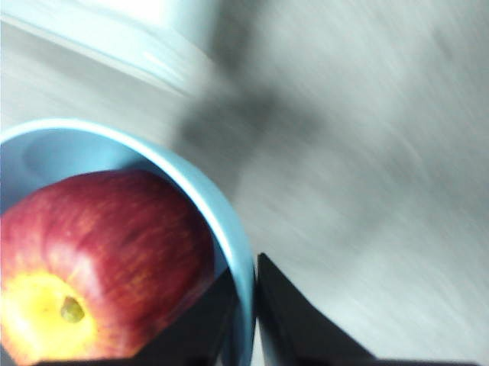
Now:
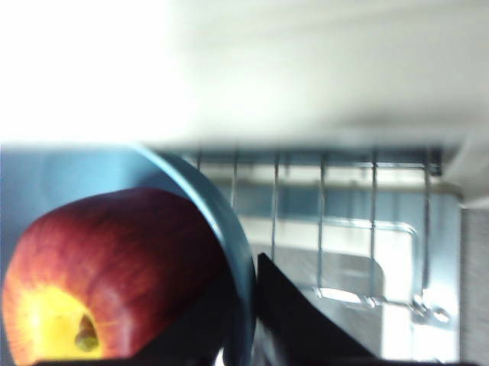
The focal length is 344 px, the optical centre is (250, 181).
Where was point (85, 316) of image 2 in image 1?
moved
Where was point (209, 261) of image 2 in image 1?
moved
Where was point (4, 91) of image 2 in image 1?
out of view
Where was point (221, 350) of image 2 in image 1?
on the gripper
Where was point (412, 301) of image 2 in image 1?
out of view
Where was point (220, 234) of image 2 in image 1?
moved
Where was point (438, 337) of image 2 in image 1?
out of view
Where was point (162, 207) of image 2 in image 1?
moved
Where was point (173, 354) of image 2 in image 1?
on the gripper
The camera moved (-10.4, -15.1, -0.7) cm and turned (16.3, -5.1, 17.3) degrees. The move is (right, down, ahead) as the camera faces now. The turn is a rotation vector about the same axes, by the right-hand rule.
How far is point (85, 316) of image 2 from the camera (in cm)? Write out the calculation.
Match in image 1: it moved, so can't triangulate
Depth ≈ 9.4 cm
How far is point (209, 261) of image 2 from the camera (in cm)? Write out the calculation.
Match in image 1: it moved, so can't triangulate
Depth ≈ 10.2 cm
